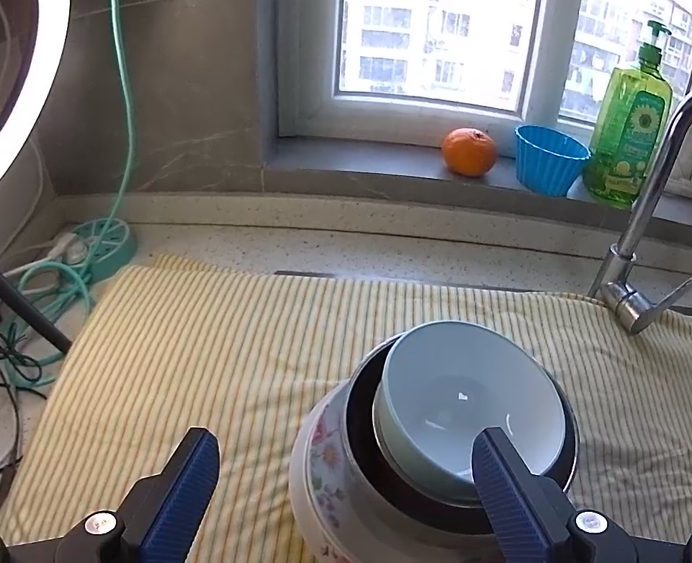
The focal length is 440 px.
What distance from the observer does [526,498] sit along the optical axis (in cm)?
7.9

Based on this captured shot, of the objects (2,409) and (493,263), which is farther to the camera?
(493,263)

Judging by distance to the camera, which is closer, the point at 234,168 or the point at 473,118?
the point at 234,168

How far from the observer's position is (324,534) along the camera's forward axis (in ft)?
0.746

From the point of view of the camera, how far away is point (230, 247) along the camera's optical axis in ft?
1.887

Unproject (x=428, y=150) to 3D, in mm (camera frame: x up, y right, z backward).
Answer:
(198, 123, -638)

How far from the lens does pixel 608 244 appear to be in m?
0.586

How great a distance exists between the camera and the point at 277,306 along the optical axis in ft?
1.467

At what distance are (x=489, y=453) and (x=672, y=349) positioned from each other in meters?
0.476

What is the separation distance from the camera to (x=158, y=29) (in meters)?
0.445

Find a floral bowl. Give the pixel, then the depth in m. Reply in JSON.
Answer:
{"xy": [326, 473], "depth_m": 0.261}

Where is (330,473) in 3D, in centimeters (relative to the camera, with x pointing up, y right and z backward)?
(-12.2, -1.0, -26.3)

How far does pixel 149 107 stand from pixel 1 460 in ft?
1.495

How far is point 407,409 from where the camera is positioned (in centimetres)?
21.6

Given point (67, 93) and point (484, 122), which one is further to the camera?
point (484, 122)

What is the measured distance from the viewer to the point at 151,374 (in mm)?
370

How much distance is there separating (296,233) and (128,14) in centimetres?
37.8

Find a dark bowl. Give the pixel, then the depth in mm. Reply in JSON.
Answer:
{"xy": [405, 487], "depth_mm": 203}

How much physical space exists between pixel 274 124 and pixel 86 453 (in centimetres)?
50.2
